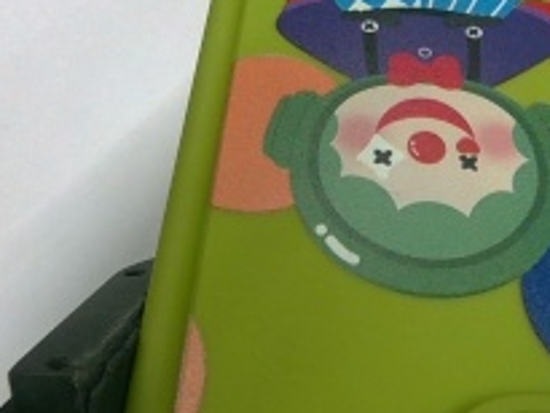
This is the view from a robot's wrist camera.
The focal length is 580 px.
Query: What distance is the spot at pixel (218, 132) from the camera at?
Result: 8.5 centimetres
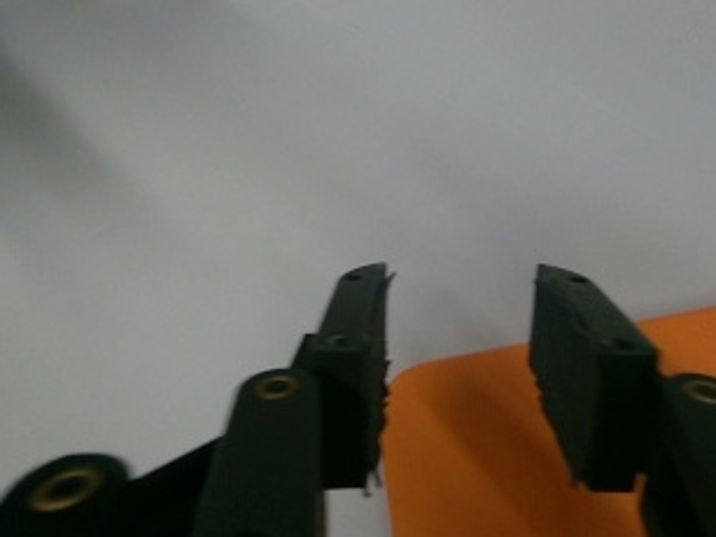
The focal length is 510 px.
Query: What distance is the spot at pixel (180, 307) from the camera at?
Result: 16.6 centimetres
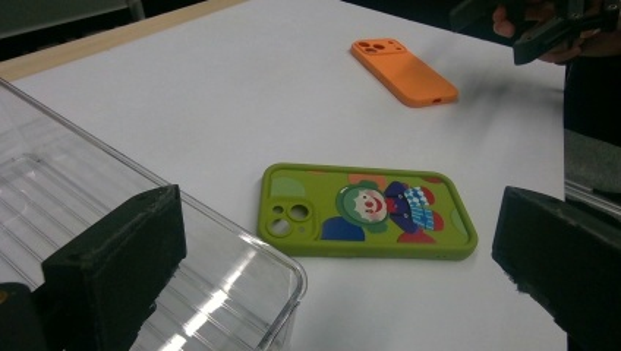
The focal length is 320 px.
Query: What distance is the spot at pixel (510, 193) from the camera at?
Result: 8.3 centimetres
